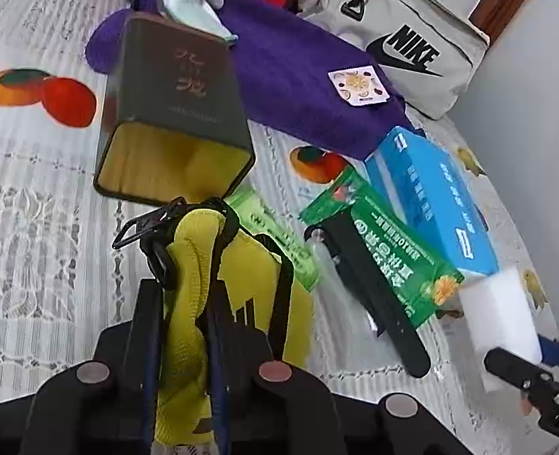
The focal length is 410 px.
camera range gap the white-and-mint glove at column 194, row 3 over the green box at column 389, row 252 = 54 millimetres
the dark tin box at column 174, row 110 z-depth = 202 millimetres
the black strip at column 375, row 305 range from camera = 283 millimetres
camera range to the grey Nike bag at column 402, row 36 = 534 millimetres
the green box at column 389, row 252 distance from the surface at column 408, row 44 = 385 millimetres
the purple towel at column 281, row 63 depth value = 431 millimetres
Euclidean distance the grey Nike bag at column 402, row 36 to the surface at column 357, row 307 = 426 millimetres
